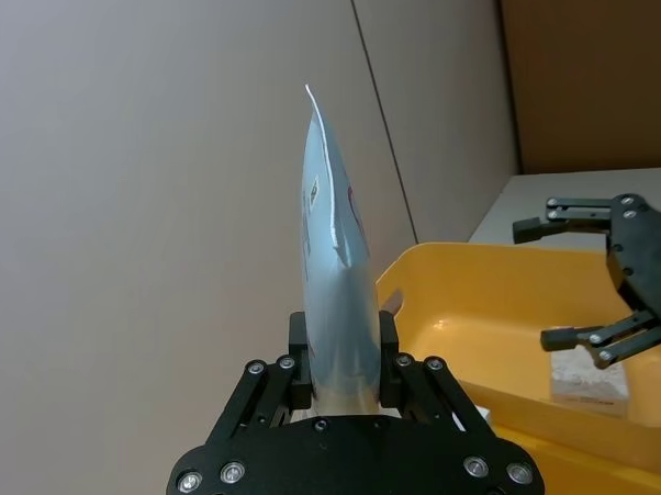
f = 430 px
Estimate depth: the spot at pixel 325,109. In centimeters, please. No need to be exact. Write numbers in words. Forty-six centimetres
At what distance from the camera does the spot at pixel 100,305 appear, in centimeters? No need to be exact. Write numbers in words. Twenty-nine centimetres
I'd like to know the distance between the spot at pixel 165,263 and the spot at pixel 383,63. In centimeters, please. No need to be exact. Write numbers in words. Thirty-seven centimetres
how far between the spot at pixel 100,305 and the spot at pixel 294,187
In centimeters, please. No need to be exact. Write numbers in words. Twenty-one centimetres
Please give distance of the spot at pixel 325,109 from the spot at pixel 145,0. In centimeters, please. No need to be exact. Write numbers in words. Twenty centimetres
Need depth of the spot at pixel 294,187 from the camera. In centimeters, please. No need to be exact. Write numbers in words. Forty-three centimetres
Estimate how far from the lens the spot at pixel 165,263 is. In centimeters, please. No need to be exact. Write numbers in words. Thirty-three centimetres
